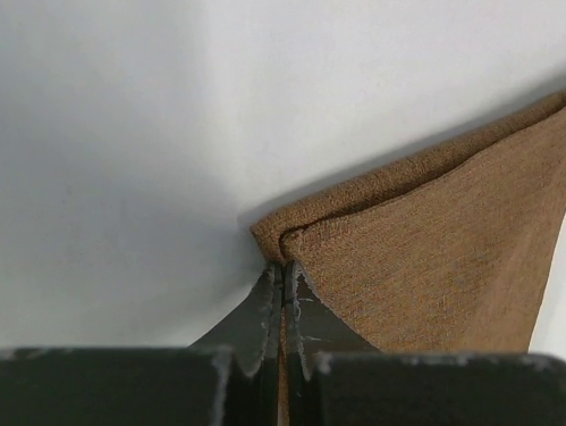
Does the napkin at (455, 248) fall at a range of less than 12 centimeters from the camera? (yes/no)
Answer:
no
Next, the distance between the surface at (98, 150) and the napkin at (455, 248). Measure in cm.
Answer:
17.0 centimeters
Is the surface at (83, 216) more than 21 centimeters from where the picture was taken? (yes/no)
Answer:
no
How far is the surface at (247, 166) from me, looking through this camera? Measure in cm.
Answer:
13.5 centimeters
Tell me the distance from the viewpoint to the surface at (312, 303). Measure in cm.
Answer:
10.6 centimeters
